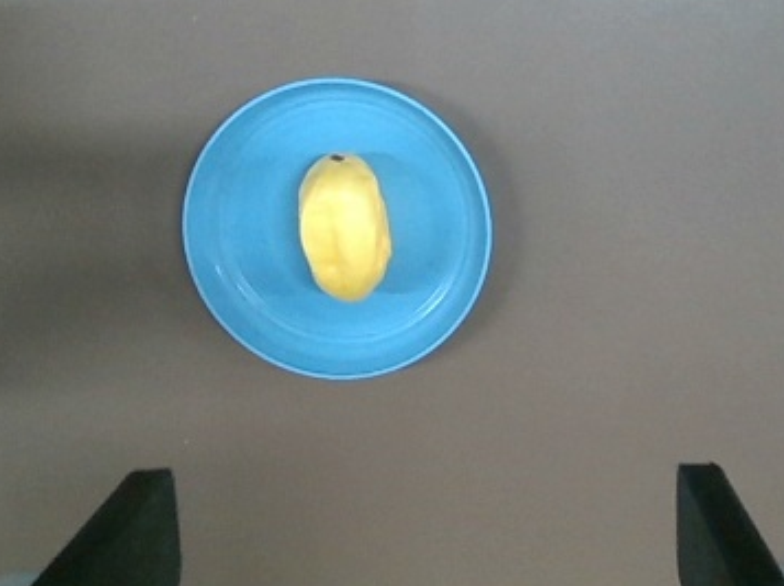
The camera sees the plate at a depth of 55.7 cm.
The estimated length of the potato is 8.8 cm.
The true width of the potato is 5.3 cm.
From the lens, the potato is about 49.6 cm away.
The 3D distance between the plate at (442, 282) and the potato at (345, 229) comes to 8.9 cm.
